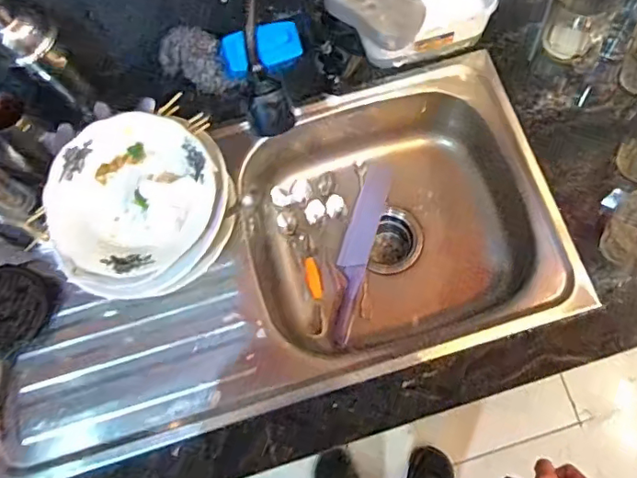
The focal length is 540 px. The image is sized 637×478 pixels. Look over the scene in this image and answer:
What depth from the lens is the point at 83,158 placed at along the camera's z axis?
649mm

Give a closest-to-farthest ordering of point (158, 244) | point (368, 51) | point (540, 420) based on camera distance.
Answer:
point (158, 244) < point (368, 51) < point (540, 420)

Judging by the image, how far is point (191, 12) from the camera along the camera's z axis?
75.8 centimetres

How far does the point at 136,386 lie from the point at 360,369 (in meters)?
0.27

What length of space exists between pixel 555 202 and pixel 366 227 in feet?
0.93

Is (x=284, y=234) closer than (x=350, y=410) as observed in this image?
No

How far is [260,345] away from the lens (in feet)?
2.23

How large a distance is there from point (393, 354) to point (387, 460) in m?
0.86

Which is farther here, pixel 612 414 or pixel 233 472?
pixel 612 414

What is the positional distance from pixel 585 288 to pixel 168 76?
654 mm

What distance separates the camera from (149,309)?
72.2cm

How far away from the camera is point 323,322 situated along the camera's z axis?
787 millimetres

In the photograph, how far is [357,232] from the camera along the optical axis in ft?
2.71

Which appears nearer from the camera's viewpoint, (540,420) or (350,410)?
(350,410)

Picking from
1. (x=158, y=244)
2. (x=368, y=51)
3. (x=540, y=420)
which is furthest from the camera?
(x=540, y=420)

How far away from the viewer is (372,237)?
0.82 m

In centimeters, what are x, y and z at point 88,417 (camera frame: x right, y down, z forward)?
(-26.3, 20.7, 68.6)

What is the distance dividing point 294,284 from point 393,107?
30.0cm

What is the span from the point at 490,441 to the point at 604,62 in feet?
3.34

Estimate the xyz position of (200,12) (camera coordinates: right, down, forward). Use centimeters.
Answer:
(-16.2, -31.8, 75.9)

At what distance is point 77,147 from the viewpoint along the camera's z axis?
2.118 feet

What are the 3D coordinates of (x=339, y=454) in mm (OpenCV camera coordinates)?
(61, 554, 1435)

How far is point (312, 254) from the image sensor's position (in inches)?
32.60
